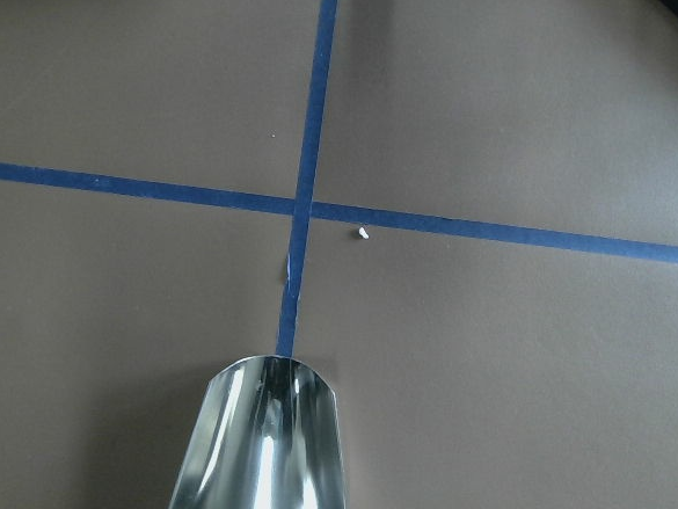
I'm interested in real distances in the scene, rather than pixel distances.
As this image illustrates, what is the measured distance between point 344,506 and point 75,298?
0.651ft

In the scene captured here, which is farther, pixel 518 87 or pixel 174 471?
pixel 518 87

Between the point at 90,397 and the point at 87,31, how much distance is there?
22.0cm

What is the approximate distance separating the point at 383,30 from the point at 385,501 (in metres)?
0.29

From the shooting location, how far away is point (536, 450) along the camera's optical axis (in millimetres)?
325

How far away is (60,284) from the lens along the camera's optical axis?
0.32 meters

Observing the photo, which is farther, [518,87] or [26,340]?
[518,87]

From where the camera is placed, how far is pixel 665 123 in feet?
1.11

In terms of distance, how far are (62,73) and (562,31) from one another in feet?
1.02

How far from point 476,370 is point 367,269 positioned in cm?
9.0

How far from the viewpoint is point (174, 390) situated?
31.6 centimetres

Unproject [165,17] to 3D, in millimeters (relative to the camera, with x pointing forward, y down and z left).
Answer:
(327, -145, 106)

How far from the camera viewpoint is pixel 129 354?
0.32 m

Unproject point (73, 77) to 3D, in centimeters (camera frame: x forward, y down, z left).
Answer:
(32.3, -10.7, 16.1)

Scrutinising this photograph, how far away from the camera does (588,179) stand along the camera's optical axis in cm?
33.4

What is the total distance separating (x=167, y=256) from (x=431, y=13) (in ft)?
0.73

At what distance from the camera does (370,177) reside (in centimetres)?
32.8

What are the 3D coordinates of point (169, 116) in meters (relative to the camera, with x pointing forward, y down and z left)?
(0.324, -0.084, 0.103)

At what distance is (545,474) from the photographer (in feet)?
1.06

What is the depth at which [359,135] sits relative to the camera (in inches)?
12.95
